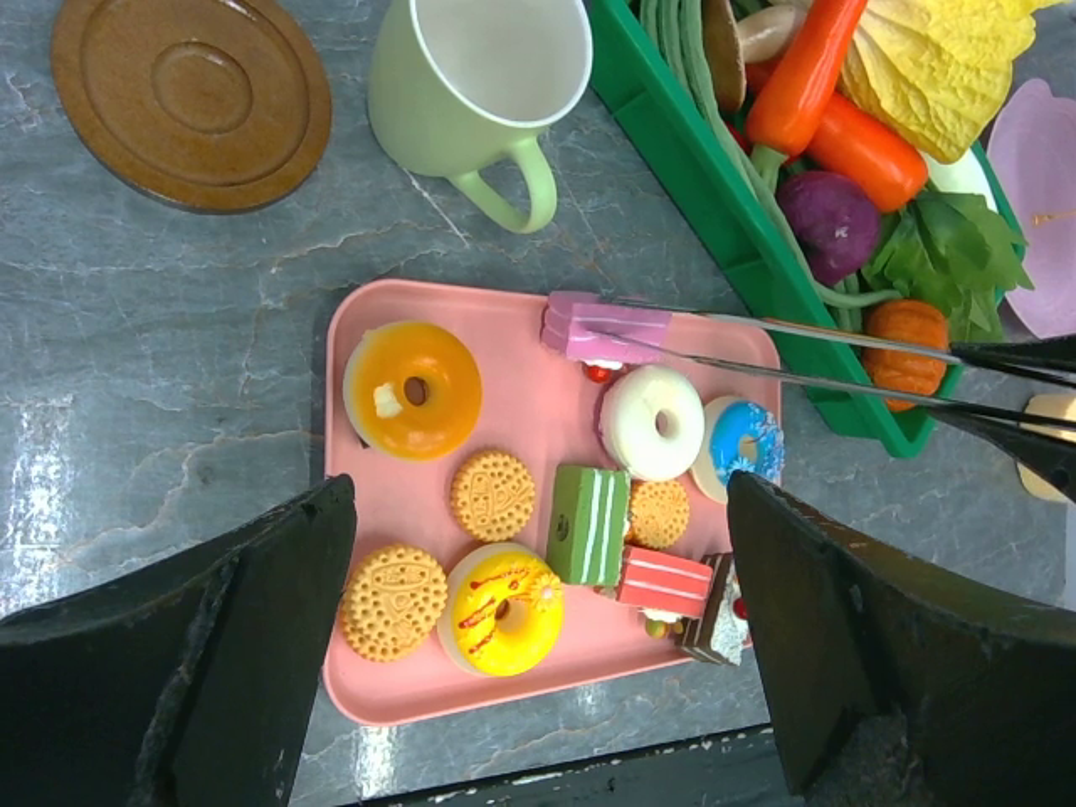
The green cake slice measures 41 millimeters across.
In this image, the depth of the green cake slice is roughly 361 millimeters.
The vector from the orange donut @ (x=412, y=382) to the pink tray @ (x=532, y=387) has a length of 77 millimeters.
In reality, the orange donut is 66 millimeters wide.
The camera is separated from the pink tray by 375 millimeters.
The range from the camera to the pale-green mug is 334 millimeters.
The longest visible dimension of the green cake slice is 62 millimeters.
